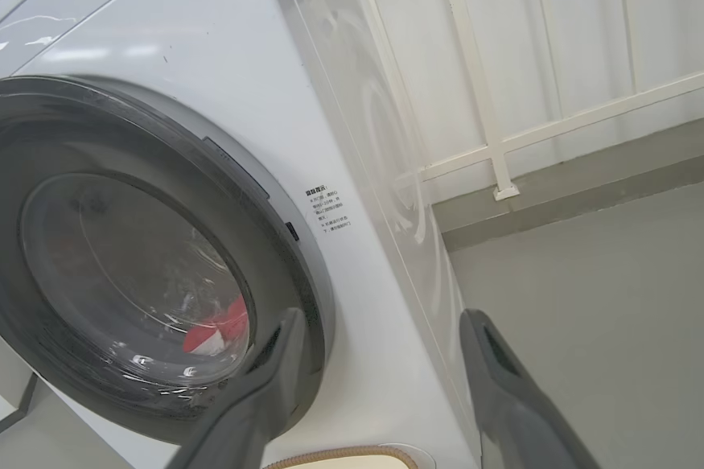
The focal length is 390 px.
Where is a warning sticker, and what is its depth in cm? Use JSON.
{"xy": [324, 199], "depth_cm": 37.3}
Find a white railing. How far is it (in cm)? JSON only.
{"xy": [500, 145], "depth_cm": 118.5}
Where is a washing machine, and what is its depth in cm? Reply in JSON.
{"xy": [134, 142], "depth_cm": 32.0}
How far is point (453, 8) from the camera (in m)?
1.009
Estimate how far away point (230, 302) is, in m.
0.574
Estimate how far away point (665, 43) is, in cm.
105.1
